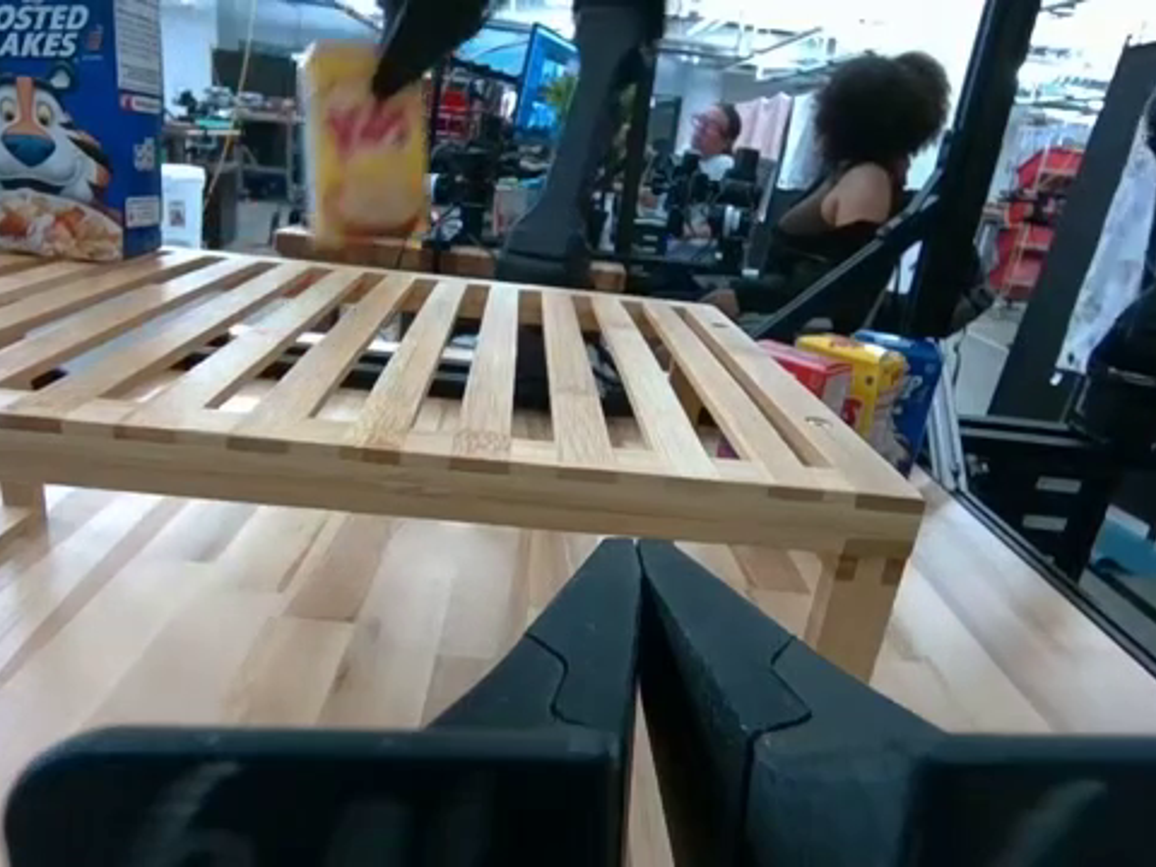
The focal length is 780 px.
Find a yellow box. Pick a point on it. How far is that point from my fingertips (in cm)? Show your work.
Where the fingertips would meet: at (643, 576), depth ~ 11.0 cm
Yellow box: at (364, 131), depth ~ 50.8 cm
Forward = object depth - fingertip depth = 50.8 - 11.0 = 39.8 cm
Right of the fingertips ~ -14.5 cm
Down from the fingertips ~ -22.1 cm
Distance = sqrt(forward**2 + right**2 + down**2) = sqrt(39.8**2 + (-14.5)**2 + (-22.1)**2) = 47.8 cm
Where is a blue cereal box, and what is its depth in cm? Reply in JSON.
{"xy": [49, 61], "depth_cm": 32.3}
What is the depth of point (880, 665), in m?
0.42
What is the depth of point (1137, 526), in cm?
305.2
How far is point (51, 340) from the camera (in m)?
0.24
